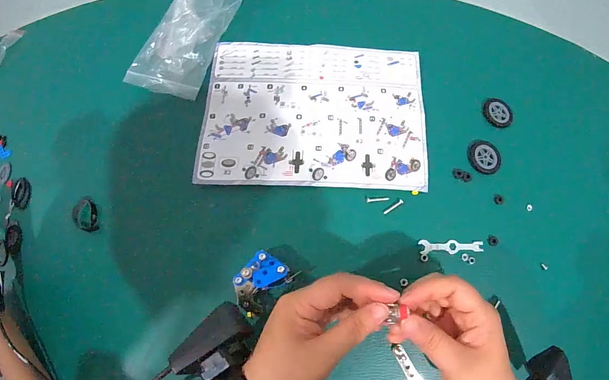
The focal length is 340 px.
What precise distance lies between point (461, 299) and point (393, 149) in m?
0.168

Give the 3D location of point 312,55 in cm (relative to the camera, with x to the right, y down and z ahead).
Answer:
(0.7, -15.1, 35.7)

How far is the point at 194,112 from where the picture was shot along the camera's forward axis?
1.139ft

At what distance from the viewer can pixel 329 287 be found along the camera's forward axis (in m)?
0.220

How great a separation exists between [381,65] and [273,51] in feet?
0.397

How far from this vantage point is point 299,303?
21.7 centimetres

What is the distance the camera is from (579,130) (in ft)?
1.044

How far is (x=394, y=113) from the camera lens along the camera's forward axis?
0.339 metres

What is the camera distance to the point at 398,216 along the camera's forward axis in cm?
31.1

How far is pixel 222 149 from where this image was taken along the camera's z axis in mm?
332

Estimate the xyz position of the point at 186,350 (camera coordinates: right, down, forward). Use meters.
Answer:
(-0.093, 0.120, 0.227)

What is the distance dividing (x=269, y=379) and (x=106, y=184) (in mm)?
271

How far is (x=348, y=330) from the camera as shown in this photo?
0.698ft

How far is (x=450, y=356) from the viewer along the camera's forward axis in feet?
0.641

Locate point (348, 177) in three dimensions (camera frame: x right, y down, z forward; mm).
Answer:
(42, -12, 320)
